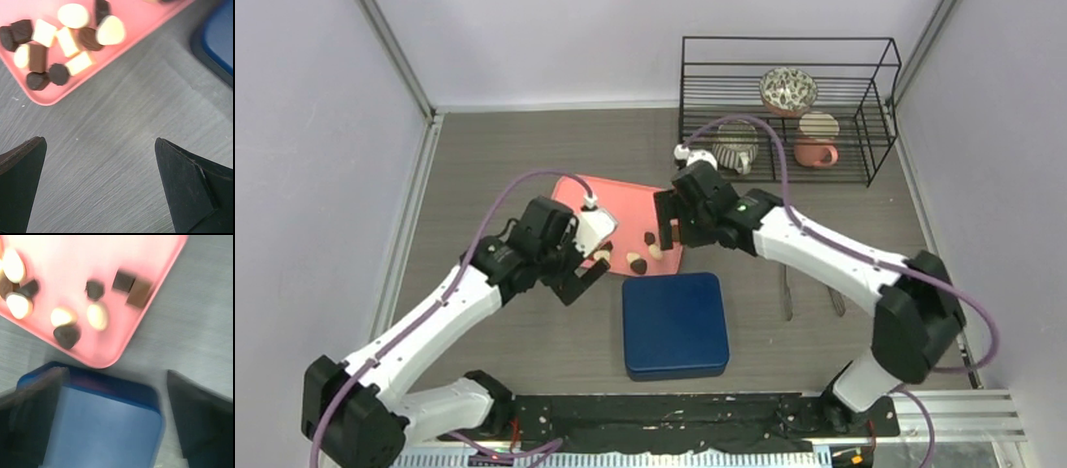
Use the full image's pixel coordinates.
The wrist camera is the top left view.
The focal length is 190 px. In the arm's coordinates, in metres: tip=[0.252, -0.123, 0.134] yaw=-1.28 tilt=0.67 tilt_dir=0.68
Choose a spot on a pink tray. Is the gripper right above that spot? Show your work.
Pink tray: pixel (143, 19)
Spot straight below the gripper: (125, 109)
Error right in the image ≈ 0.018 m
Error up in the image ≈ 0.109 m
Image right, in the arm's axes = (cos(yaw), sin(yaw)) = (cos(-1.28), sin(-1.28)) = (0.287, -0.958)
Image up, in the arm's axes = (-sin(yaw), cos(yaw)) = (0.958, 0.287)
Move = error right × image right + error up × image up = 0.018 × (0.287, -0.958) + 0.109 × (0.958, 0.287) = (0.110, 0.014) m
Goal = tip + move = (0.252, -0.123) + (0.110, 0.014) = (0.362, -0.109) m
Distance to move = √(0.110² + 0.014²) = 0.111 m
Lined up (within 0.02 m)? 0.111 ≥ 0.02, so no
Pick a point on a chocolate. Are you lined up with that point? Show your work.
Chocolate: pixel (44, 33)
Spot straight below the gripper: (125, 109)
Error right in the image ≈ -0.102 m
Error up in the image ≈ 0.096 m
Image right, in the arm's axes = (cos(yaw), sin(yaw)) = (cos(-1.28), sin(-1.28)) = (0.287, -0.958)
Image up, in the arm's axes = (-sin(yaw), cos(yaw)) = (0.958, 0.287)
Move = error right × image right + error up × image up = -0.102 × (0.287, -0.958) + 0.096 × (0.958, 0.287) = (0.063, 0.125) m
Goal = tip + move = (0.252, -0.123) + (0.063, 0.125) = (0.315, 0.002) m
Distance to move = √(0.063² + 0.125²) = 0.140 m
Lined up (within 0.02 m)? 0.140 ≥ 0.02, so no
